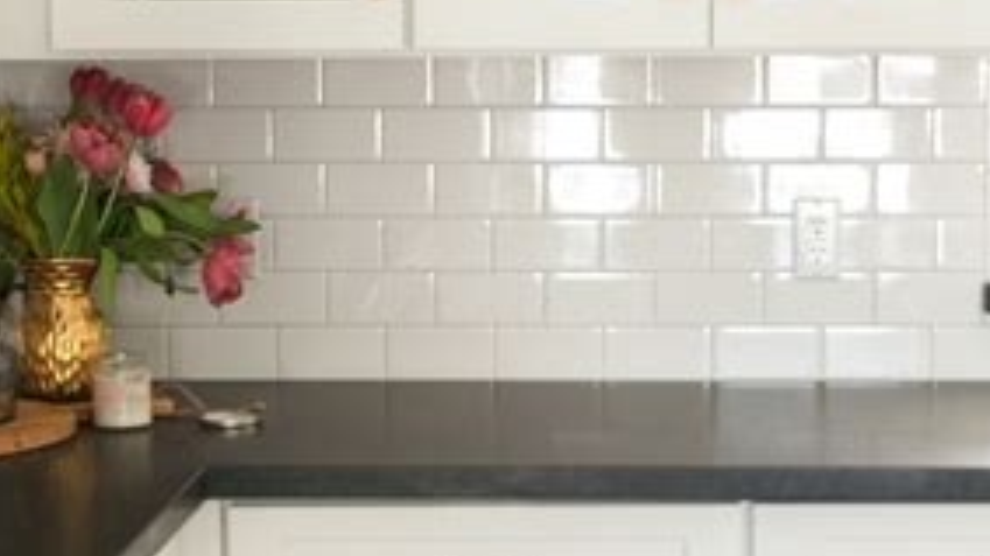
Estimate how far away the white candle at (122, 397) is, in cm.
315.8
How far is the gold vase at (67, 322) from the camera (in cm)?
325.0
